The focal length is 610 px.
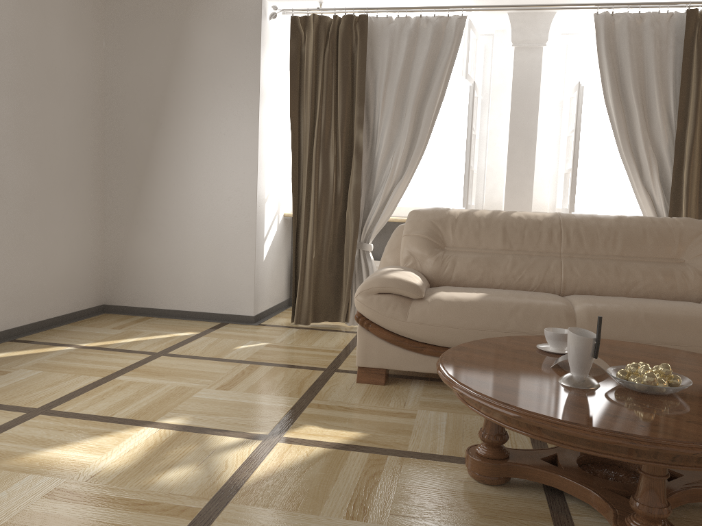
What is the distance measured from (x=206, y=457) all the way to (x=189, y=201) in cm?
265

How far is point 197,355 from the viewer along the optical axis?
3.48 metres

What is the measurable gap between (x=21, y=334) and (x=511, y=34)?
3888mm

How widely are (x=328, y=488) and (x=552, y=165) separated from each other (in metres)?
3.73

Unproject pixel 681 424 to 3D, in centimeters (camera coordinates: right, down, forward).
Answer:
(81, 40, 149)

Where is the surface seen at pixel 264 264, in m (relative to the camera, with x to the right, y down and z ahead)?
(-0.65, 0.01, 4.56)

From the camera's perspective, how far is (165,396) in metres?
2.73

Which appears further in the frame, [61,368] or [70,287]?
[70,287]

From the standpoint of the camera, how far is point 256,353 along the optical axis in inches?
140

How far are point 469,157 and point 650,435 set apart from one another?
3.14m

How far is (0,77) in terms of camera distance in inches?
137

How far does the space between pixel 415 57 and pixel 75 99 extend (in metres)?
2.35

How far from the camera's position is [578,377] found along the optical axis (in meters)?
1.78

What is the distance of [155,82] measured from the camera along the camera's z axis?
14.4ft

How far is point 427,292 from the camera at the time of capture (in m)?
3.09

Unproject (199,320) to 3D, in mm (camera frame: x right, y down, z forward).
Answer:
(-1111, 419, 4446)

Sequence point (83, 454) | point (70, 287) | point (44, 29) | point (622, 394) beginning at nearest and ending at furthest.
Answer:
point (622, 394)
point (83, 454)
point (44, 29)
point (70, 287)

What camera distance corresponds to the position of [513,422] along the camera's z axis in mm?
1631

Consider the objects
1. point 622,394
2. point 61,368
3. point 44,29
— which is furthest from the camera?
point 44,29

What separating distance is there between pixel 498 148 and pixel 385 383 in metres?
2.53

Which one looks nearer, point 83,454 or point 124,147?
point 83,454

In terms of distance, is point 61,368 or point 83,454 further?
point 61,368

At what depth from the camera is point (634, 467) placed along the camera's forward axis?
6.64 feet
